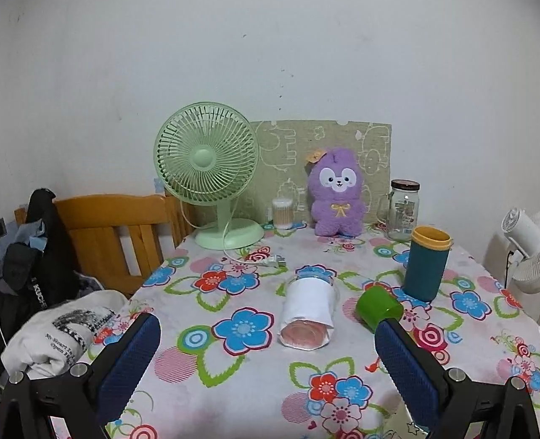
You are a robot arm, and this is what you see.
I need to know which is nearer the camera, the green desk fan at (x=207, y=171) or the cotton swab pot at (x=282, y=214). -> The green desk fan
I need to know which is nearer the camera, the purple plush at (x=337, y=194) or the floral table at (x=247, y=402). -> The floral table
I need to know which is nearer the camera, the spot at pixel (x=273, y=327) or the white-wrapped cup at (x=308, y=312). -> The white-wrapped cup at (x=308, y=312)
